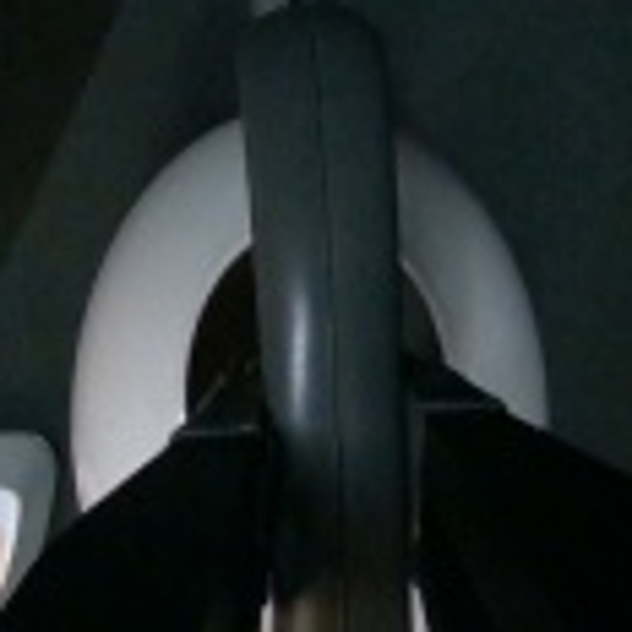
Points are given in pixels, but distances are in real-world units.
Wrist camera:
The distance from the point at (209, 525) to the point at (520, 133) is 18.8 cm.
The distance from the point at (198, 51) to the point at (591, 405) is 14.5 cm.
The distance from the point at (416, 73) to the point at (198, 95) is 6.4 cm.
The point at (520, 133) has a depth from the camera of 25.6 cm.
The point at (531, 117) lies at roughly 25.5 cm from the camera.
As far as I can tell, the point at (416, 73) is 25.2 cm from the camera.
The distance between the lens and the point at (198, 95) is 25.0 cm.
